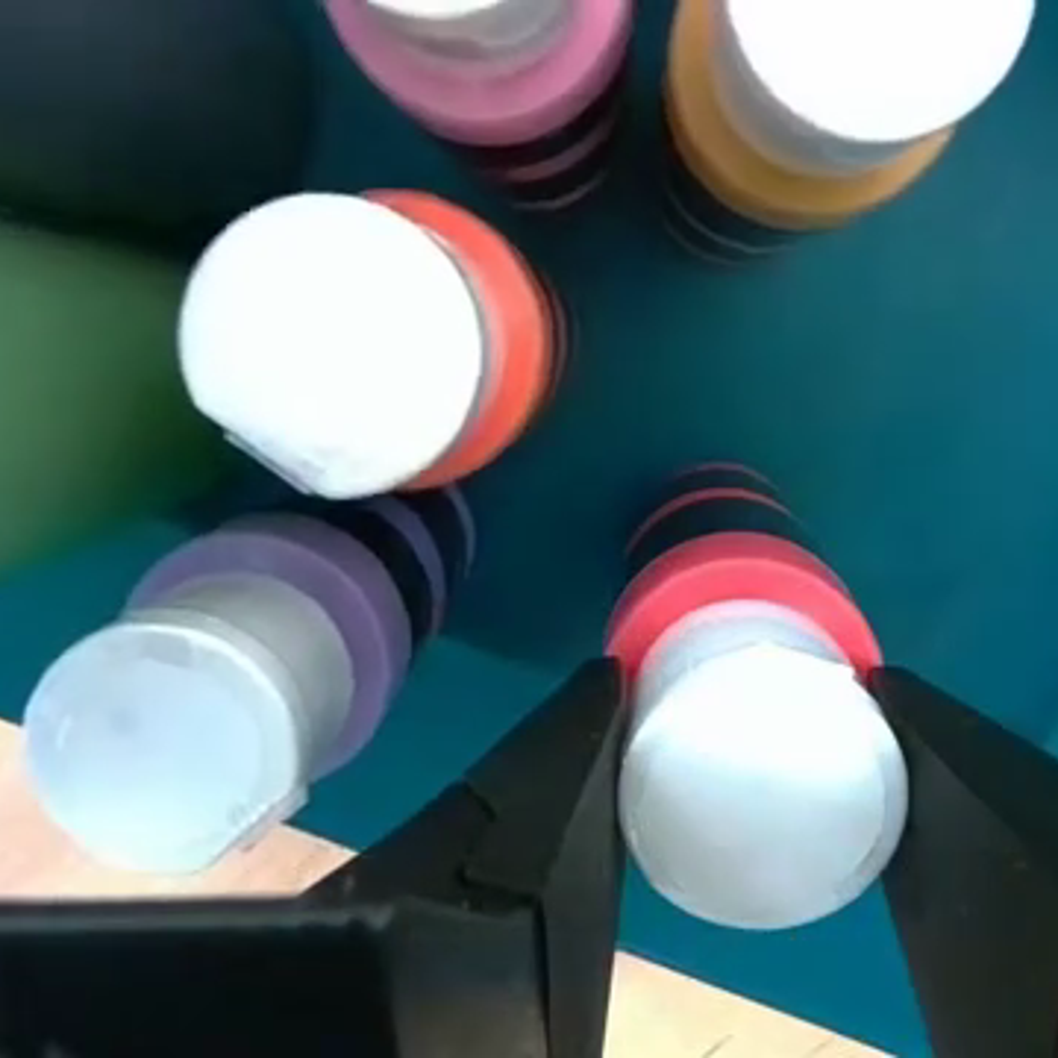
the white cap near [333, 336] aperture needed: 2.6 centimeters
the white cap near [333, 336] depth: 8.3 centimeters
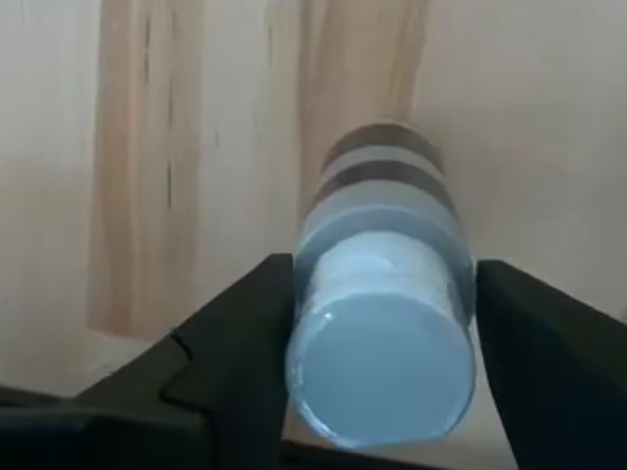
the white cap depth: 8.5 centimeters
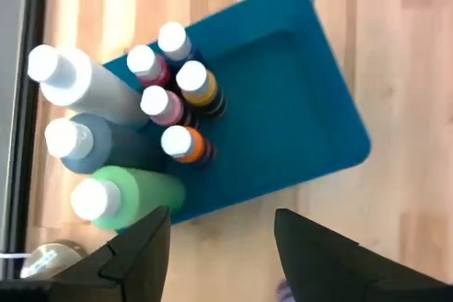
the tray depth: 33.1 centimeters
